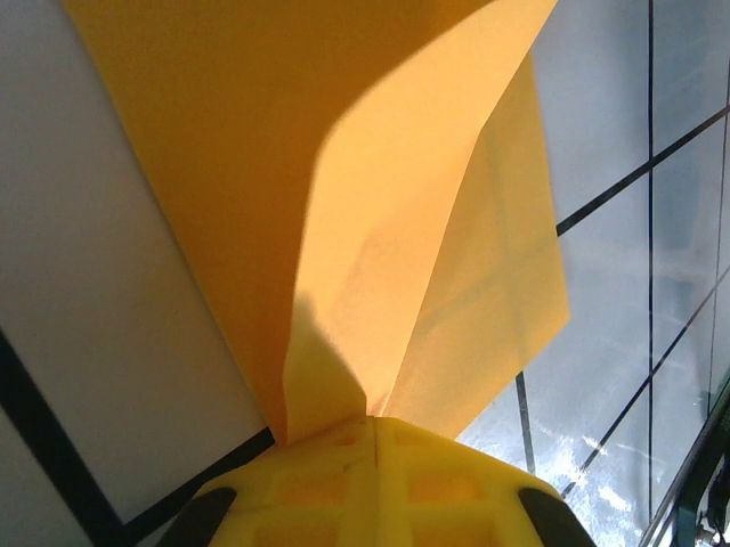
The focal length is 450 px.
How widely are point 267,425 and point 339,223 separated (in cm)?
3.8

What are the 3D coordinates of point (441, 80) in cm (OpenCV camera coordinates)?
(1.6, -4.0, 9.2)

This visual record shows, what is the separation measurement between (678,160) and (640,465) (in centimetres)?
14.6

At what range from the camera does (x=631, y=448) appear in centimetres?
20.7

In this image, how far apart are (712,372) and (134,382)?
0.35m

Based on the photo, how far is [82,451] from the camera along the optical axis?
6.1 cm

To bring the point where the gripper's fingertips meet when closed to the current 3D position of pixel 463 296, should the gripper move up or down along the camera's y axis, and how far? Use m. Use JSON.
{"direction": "up", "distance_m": 0.029}

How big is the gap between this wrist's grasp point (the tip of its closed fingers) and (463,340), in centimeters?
3.5

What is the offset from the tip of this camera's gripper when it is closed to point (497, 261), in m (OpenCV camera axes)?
(0.034, -0.038, 0.023)

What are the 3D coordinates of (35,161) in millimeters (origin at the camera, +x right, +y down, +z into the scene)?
(-39, -14, 53)

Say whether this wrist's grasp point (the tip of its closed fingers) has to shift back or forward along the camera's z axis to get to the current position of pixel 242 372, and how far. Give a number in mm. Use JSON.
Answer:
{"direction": "back", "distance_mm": 19}

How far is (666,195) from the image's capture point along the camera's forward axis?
7.44 inches

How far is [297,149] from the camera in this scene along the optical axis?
0.07 metres

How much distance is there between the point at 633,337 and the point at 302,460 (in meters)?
0.17

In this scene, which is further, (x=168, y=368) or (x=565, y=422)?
(x=565, y=422)

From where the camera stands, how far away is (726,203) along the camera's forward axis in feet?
0.82

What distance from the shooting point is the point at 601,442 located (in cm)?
18.3

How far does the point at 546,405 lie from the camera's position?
0.480 feet

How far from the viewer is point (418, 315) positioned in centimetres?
10.0

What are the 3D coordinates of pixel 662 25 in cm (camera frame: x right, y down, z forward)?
(10.8, -9.0, 16.1)

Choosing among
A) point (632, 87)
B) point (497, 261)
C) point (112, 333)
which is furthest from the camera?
point (632, 87)

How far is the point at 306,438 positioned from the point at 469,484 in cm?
2.9

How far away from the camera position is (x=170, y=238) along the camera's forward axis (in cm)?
6.4

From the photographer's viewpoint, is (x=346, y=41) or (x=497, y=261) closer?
(x=346, y=41)

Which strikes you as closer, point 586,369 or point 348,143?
point 348,143

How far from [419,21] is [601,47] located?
3.22 inches

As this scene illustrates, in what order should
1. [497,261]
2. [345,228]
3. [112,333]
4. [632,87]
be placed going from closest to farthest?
[112,333], [345,228], [497,261], [632,87]
